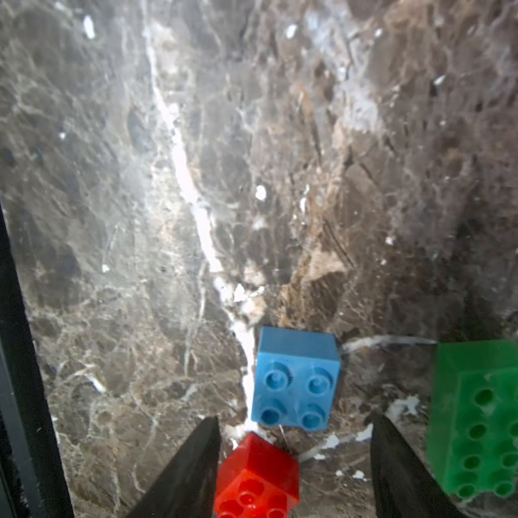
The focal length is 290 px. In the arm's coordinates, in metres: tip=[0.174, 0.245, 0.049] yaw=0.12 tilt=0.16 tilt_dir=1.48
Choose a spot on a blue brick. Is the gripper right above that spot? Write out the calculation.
Blue brick: pixel (298, 358)
Where the gripper would land: (289, 388)
Error right in the image ≈ 0.003 m
Error up in the image ≈ 0.012 m
Image right, in the arm's axes = (cos(yaw), sin(yaw)) = (cos(0.12), sin(0.12)) = (0.993, 0.120)
Image up, in the arm's axes = (-sin(yaw), cos(yaw)) = (-0.120, 0.993)
Move = error right × image right + error up × image up = 0.003 × (0.993, 0.120) + 0.012 × (-0.120, 0.993) = (0.002, 0.012) m
Target = tip + move = (0.174, 0.245) + (0.002, 0.012) = (0.176, 0.257) m
Length of the move = √(0.002² + 0.012²) = 0.012 m
Lined up (within 0.02 m)? 0.012 < 0.02, so yes
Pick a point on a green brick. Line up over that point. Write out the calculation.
Green brick: pixel (487, 376)
Where the gripper would land: (289, 388)
Error right in the image ≈ 0.076 m
Error up in the image ≈ 0.006 m
Image right, in the arm's axes = (cos(yaw), sin(yaw)) = (cos(0.12), sin(0.12)) = (0.993, 0.120)
Image up, in the arm's axes = (-sin(yaw), cos(yaw)) = (-0.120, 0.993)
Move = error right × image right + error up × image up = 0.076 × (0.993, 0.120) + 0.006 × (-0.120, 0.993) = (0.075, 0.015) m
Target = tip + move = (0.174, 0.245) + (0.075, 0.015) = (0.249, 0.260) m
Length of the move = √(0.075² + 0.015²) = 0.076 m
Lined up before the move (within 0.02 m)? 0.076 ≥ 0.02, so no
